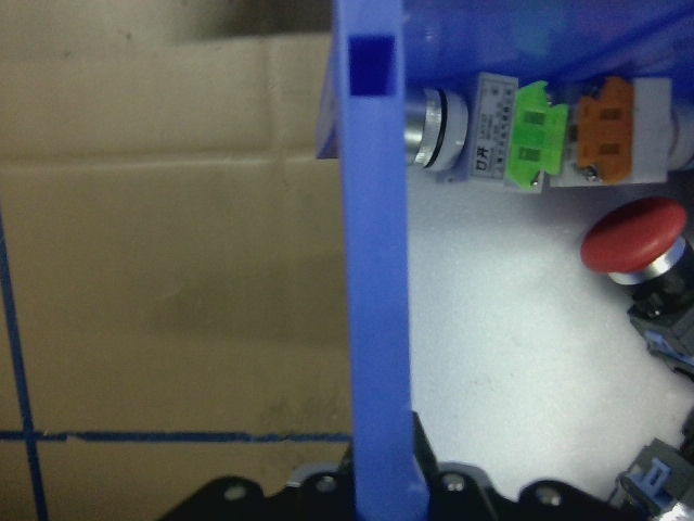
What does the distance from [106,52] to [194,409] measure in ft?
0.957

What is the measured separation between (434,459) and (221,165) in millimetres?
314

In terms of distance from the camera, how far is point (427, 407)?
15.68 inches

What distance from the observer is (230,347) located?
0.410m

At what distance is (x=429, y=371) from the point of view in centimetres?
39.3

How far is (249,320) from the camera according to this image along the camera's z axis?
1.329ft

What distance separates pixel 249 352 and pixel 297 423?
0.237 ft

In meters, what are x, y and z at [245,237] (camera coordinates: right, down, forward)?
(-0.083, -0.018, 0.395)

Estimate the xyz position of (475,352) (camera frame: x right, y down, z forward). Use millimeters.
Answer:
(96, 72, 389)

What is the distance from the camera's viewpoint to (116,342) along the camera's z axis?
417 millimetres

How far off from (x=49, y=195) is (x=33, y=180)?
18 millimetres

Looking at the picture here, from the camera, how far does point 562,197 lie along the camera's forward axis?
365 mm

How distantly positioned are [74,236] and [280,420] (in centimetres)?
22.6

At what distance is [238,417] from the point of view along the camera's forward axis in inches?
16.51

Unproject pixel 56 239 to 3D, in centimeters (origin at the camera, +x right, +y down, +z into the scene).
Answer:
(-24.0, -1.7, 40.8)

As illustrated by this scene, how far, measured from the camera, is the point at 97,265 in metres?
0.408

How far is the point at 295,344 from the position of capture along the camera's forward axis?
1.330 ft

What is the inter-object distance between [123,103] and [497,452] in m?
0.401
